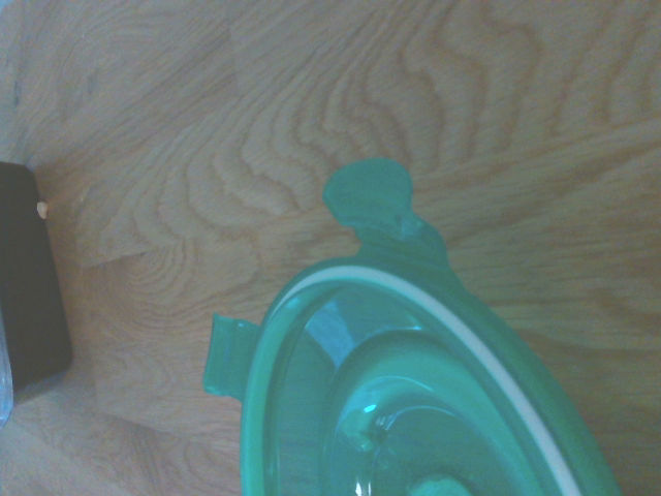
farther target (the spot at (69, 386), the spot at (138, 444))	the spot at (69, 386)
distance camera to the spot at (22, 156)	17.7 inches
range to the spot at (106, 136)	13.0 inches
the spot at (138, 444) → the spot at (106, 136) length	6.5 inches
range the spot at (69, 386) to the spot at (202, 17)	11.4 inches
